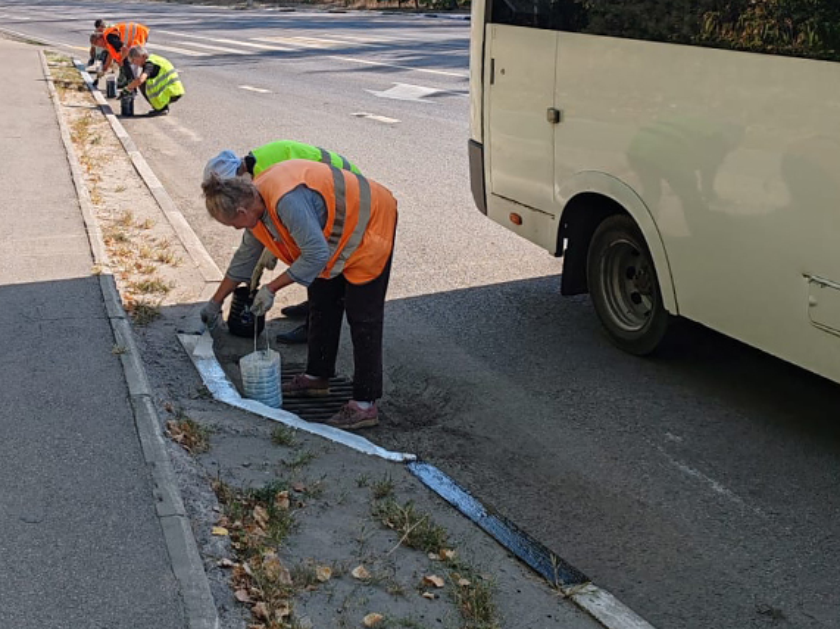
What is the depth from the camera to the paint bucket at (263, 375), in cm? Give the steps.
Opposite edges: (268, 348), (268, 407)
Actual size parallel to the image plane ≈ 29.5 cm
Size in the image = 407 - 348 = 59 px
Focal length ≈ 1160 px
Distance = focal length * actual size / size in the image = 1160 * 29.5 / 59 = 580.0 cm
